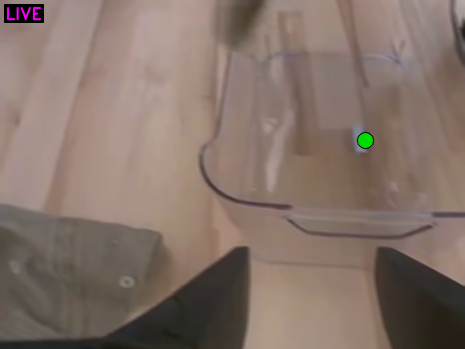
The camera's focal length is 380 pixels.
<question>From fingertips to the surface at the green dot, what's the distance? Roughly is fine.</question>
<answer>25 cm</answer>
